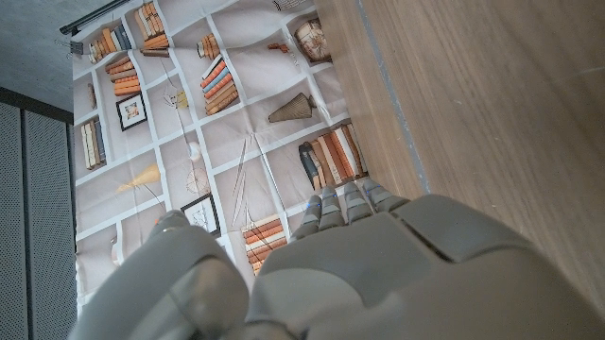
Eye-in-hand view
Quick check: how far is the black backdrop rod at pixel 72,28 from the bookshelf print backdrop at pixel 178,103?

~58.7 cm

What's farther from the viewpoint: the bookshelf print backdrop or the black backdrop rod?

The black backdrop rod is more distant.

